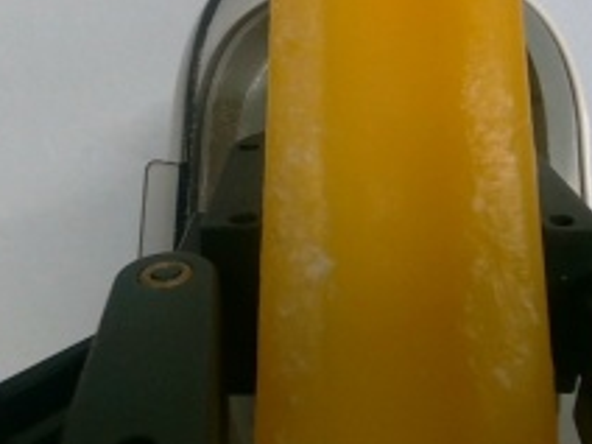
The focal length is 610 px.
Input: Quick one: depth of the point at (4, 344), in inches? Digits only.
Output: 6.4
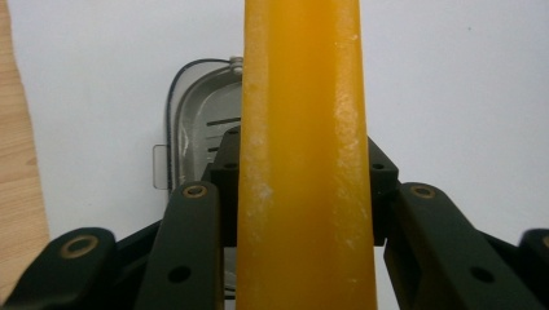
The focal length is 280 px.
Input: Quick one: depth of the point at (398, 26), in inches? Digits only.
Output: 9.4
